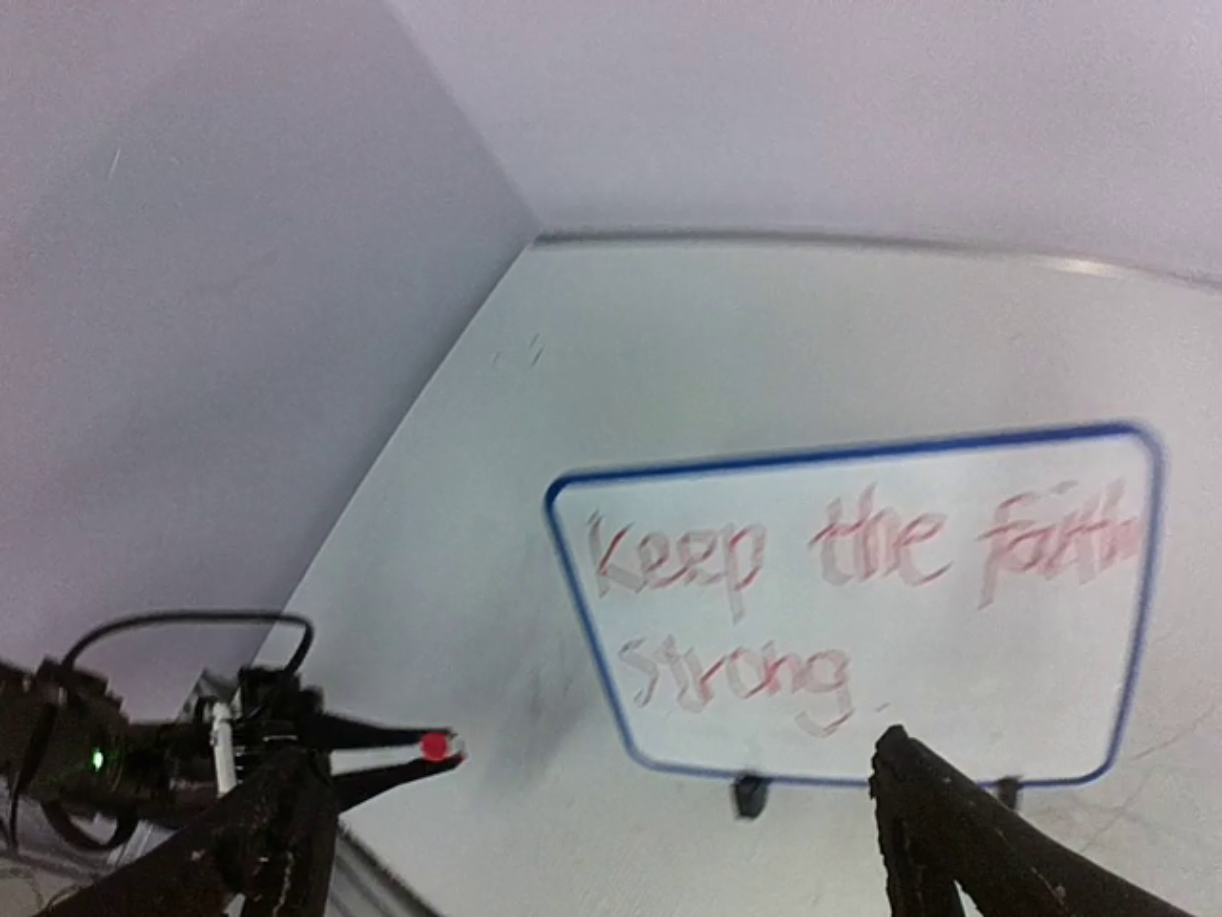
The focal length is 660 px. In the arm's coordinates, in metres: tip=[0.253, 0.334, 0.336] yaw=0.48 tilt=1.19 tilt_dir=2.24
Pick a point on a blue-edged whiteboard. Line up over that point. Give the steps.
Blue-edged whiteboard: at (783, 606)
Spot straight below the gripper: (839, 869)
Error right in the image: about 0.005 m, ignoring height (the point only appears left of the landing spot because of the viewpoint)
Error up in the image: about 0.124 m
Image right, in the arm's axes = (cos(yaw), sin(yaw)) = (cos(0.48), sin(0.48)) = (0.887, 0.462)
Image up, in the arm's axes = (-sin(yaw), cos(yaw)) = (-0.462, 0.887)
Move = error right * image right + error up * image up = 0.005 * (0.887, 0.462) + 0.124 * (-0.462, 0.887) = (-0.053, 0.112) m
Target = tip + move = (0.253, 0.334) + (-0.053, 0.112) = (0.200, 0.446) m
Distance to move = sqrt((-0.053)^2 + 0.112^2) = 0.124 m
Lined up before moving (within 0.02 m)? 0.124 >= 0.02, so no
